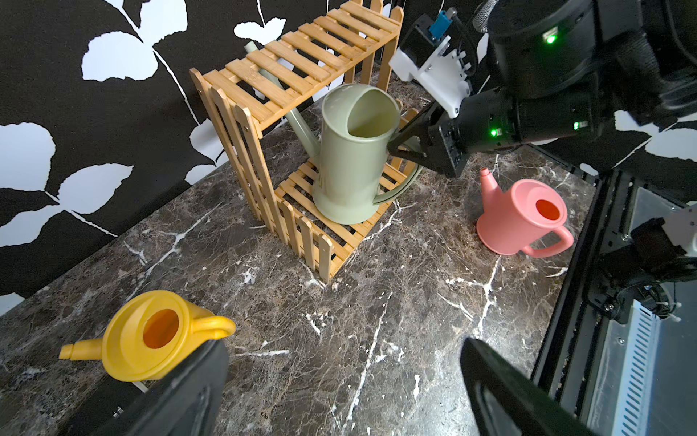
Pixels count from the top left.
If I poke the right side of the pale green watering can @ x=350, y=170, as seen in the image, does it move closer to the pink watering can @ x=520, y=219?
no
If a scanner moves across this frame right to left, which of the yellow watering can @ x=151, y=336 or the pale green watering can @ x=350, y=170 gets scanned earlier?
the pale green watering can
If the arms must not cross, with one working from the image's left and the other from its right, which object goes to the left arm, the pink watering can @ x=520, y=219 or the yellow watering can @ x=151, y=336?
the yellow watering can
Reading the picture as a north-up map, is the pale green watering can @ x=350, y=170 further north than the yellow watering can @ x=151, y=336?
yes
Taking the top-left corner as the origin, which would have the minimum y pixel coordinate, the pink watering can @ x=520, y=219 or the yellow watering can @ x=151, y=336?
the pink watering can
